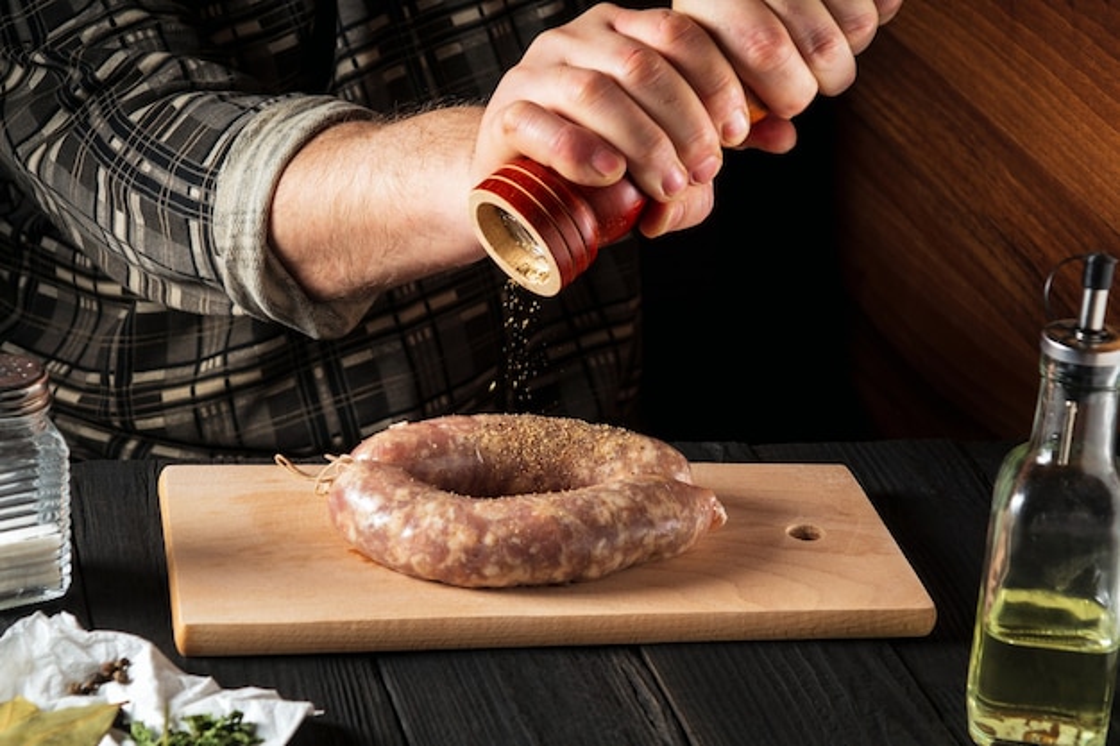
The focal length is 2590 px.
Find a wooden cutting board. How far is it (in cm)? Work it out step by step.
Location: (702, 593)
Endpoints: (170, 576), (911, 571)
Size in pixels = sqrt((911 - 170)**2 + (576 - 571)**2) = 741 px
Actual size ~ 34.6 cm
Distance from the camera = focal length * actual size / size in pixels = 2590 * 34.6 / 741 = 120.9 cm
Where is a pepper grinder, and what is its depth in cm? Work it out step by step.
Location: (553, 220)
Endpoints: (478, 238), (764, 117)
Size in pixels = sqrt((764 - 478)**2 + (238 - 117)**2) = 311 px
Actual size ~ 13.8 cm
Distance from the camera = focal length * actual size / size in pixels = 2590 * 13.8 / 311 = 114.9 cm
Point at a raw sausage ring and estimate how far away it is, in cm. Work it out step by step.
Location: (517, 501)
Endpoints: (328, 498), (721, 505)
Size in pixels = sqrt((721 - 328)**2 + (505 - 498)**2) = 393 px
Actual size ~ 18.6 cm
Distance from the camera = focal length * actual size / size in pixels = 2590 * 18.6 / 393 = 122.6 cm
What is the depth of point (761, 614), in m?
1.188
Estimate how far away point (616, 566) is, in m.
1.213
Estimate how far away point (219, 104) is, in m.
1.441
